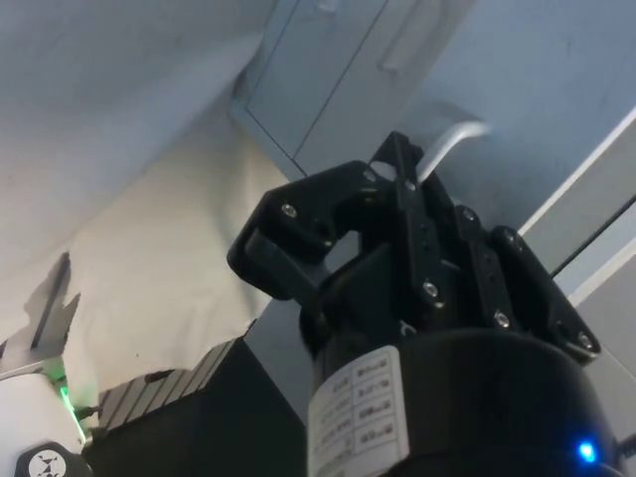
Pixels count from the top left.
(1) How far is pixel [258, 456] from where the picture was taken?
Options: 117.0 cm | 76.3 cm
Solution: 117.0 cm
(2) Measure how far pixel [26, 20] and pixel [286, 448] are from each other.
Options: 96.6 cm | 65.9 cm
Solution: 96.6 cm
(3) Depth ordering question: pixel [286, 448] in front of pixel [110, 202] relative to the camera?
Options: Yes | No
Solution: No
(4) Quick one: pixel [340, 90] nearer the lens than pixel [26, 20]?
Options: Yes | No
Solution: No
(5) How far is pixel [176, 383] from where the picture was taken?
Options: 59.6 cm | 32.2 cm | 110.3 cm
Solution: 110.3 cm
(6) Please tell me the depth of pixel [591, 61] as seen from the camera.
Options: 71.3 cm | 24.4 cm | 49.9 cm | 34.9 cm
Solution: 34.9 cm
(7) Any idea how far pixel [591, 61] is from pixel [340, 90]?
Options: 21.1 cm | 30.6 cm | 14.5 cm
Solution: 21.1 cm
